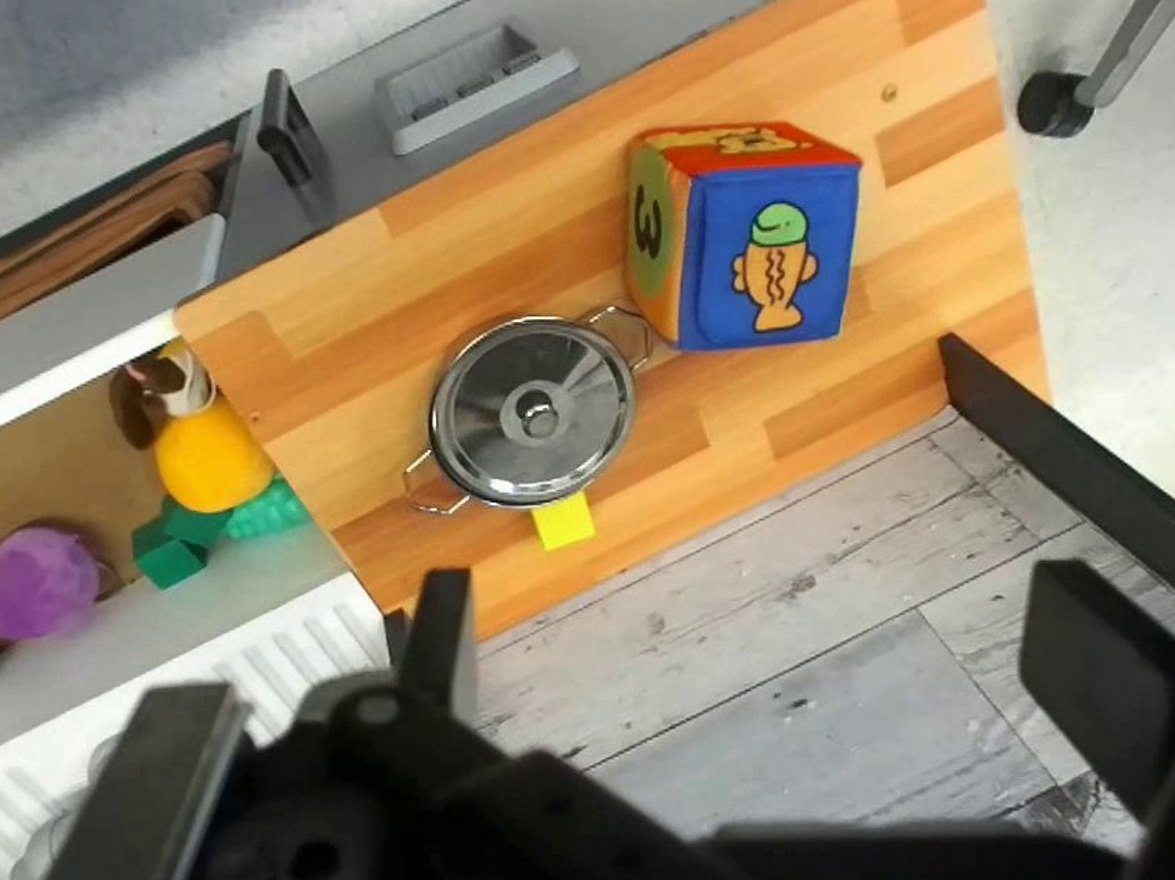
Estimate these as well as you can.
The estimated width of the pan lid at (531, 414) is 10 cm.
